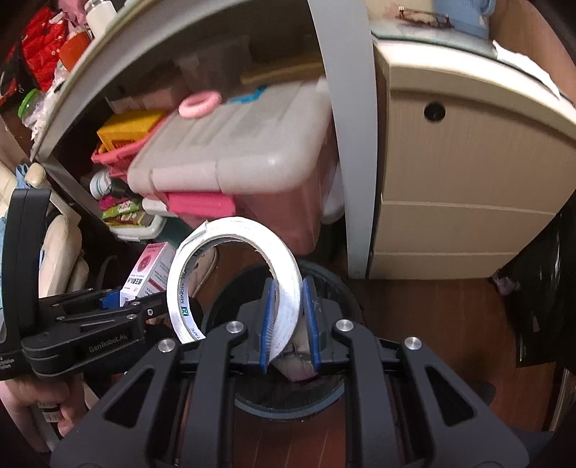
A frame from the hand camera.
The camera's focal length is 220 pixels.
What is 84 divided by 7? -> 84 divided by 7 is 12.
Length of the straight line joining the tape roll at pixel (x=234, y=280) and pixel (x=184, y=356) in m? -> 0.33 metres
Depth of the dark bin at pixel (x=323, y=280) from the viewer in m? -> 0.36 metres
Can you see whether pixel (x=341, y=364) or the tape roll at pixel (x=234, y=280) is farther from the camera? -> The tape roll at pixel (x=234, y=280)
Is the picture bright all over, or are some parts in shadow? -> Some parts are in shadow, especially low down near the floor.
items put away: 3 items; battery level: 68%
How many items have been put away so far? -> 3 items have been put away so far.
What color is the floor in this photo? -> The floor is a dark reddish brown.
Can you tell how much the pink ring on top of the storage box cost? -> No, the photo doesn't show what the pink ring cost.
